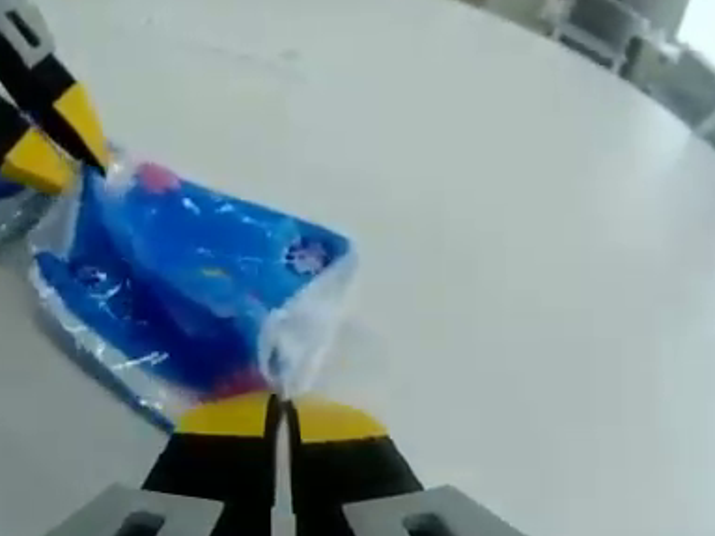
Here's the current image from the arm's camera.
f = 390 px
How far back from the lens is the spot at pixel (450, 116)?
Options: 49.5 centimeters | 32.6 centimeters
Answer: 32.6 centimeters
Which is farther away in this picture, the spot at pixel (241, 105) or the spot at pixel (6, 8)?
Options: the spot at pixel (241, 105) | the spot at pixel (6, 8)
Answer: the spot at pixel (241, 105)
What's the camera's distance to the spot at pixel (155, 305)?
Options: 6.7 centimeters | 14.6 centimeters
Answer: 14.6 centimeters
